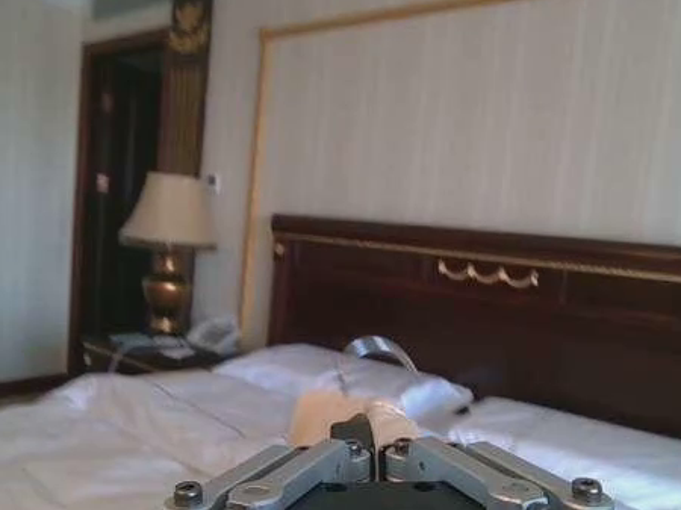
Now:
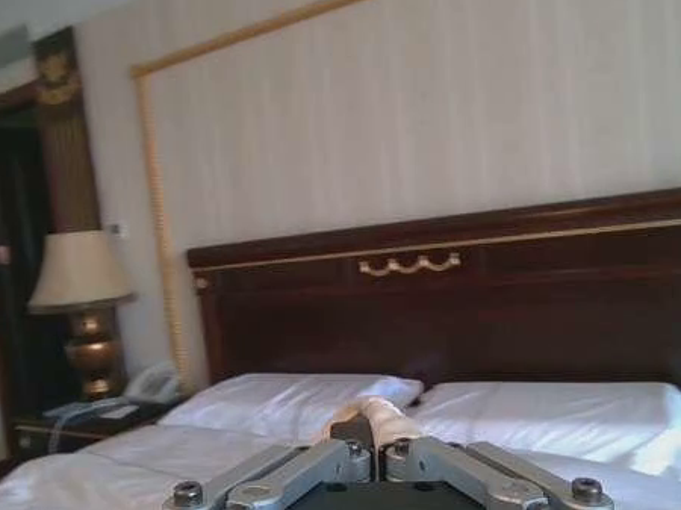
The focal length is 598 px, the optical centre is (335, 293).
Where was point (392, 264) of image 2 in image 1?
[470, 270]
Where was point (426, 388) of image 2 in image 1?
[475, 398]
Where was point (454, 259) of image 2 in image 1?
[534, 279]
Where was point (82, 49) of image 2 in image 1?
[218, 4]
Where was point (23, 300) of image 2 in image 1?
[114, 229]
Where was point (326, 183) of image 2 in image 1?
[422, 178]
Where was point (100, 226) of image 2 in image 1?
[198, 174]
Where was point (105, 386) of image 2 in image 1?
[169, 325]
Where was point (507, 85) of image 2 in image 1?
[630, 115]
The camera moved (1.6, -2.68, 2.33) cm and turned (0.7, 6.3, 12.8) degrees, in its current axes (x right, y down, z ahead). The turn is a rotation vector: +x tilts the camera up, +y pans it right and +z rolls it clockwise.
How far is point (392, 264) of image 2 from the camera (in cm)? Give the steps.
Same point in image 1: (470, 270)
Lens distortion: small
With the camera's turn undone = (470, 270) rotated by (-0.7, -6.3, -12.8) degrees = (395, 256)
Disparity in y = 256 - 264 = -8 px, too small to triangulate
Depth ~ 203.5 cm
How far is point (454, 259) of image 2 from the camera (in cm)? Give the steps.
Same point in image 1: (534, 279)
Lens distortion: small
With the camera's turn undone = (534, 279) rotated by (-0.7, -6.3, -12.8) degrees = (457, 251)
Disparity in y = 251 - 259 = -8 px, too small to triangulate
Depth ~ 192.6 cm
